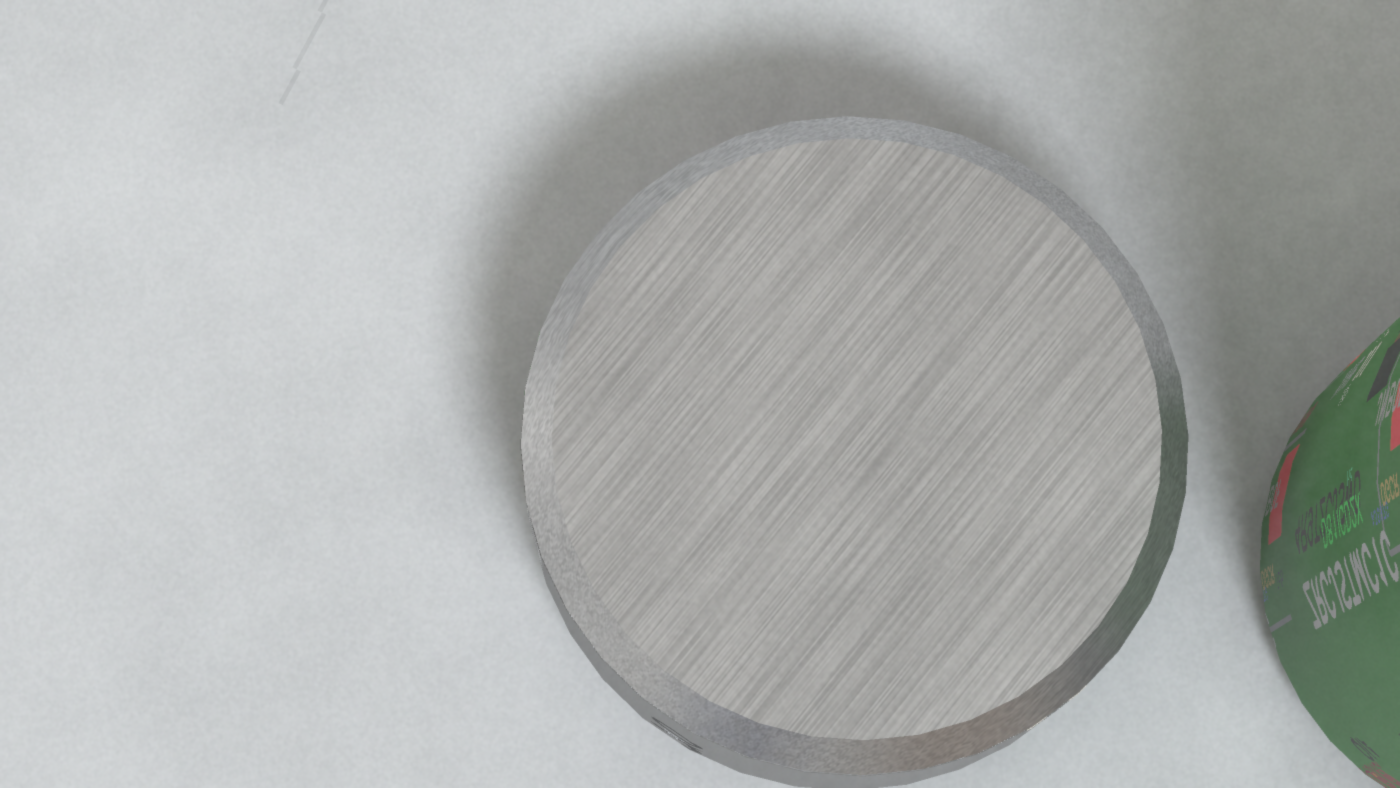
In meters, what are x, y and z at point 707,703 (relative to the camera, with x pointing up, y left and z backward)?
(-0.038, -0.001, -0.422)

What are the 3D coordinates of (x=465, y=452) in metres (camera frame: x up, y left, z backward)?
(-0.008, 0.032, -0.462)

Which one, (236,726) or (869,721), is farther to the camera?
(236,726)

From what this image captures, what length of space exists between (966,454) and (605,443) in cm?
4.5

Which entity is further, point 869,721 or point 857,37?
point 857,37

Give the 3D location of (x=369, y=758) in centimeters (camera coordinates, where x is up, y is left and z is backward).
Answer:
(-4.9, 4.4, -45.4)

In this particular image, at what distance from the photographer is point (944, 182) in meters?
0.43

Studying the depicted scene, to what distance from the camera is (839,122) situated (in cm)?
43.9

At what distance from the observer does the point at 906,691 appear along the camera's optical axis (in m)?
0.42

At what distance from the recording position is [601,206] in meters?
0.47

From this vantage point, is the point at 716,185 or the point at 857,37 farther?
the point at 857,37

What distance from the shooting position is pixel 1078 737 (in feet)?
1.50

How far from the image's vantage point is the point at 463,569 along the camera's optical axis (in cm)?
45.9

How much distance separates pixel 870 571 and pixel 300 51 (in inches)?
4.49

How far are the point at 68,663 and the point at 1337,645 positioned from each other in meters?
0.17

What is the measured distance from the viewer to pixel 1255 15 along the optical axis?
476 mm

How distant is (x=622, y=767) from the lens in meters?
0.46

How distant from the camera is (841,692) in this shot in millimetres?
422

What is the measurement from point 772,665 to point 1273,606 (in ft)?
0.23

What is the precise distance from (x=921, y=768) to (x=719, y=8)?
115 millimetres

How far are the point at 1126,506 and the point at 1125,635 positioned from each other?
0.02 metres
